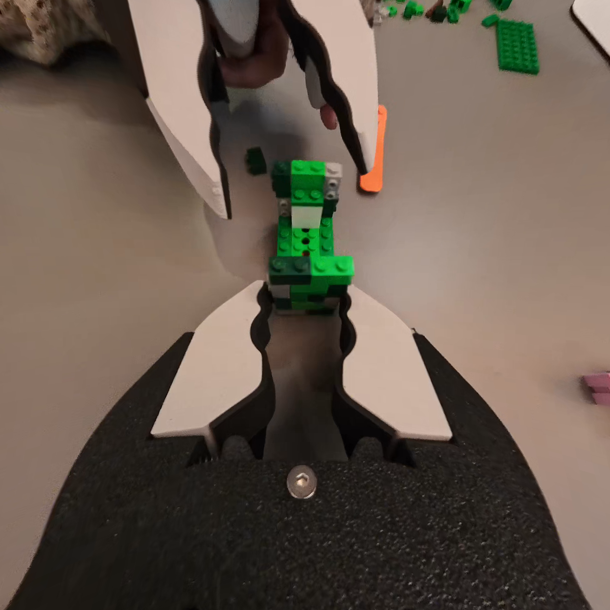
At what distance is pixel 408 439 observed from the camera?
2.40 inches

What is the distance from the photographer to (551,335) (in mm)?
152

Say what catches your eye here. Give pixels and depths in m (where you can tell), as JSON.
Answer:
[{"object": "green studded plate", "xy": [518, 46], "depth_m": 0.228}, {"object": "flat orange brick separator", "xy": [374, 158]}, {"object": "green lego build", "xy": [308, 237], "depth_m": 0.136}]

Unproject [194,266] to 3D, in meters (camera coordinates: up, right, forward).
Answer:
(0.024, -0.068, 0.157)

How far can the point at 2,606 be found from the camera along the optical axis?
10.7 centimetres

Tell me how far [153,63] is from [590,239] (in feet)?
0.883

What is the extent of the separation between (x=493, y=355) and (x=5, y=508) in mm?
255

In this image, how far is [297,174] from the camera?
119mm

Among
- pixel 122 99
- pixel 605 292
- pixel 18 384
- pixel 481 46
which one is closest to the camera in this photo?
pixel 18 384

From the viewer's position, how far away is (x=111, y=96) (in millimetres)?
197

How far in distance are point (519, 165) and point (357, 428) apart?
23.4cm

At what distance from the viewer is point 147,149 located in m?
0.184

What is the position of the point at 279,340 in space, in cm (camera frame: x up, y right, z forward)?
(-2.0, -1.5, 14.6)

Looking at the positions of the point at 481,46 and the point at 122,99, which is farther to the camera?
the point at 481,46

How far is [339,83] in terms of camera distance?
11.5 cm

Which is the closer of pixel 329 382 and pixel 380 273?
pixel 329 382

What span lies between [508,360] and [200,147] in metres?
0.195

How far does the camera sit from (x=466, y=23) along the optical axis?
24.1 centimetres
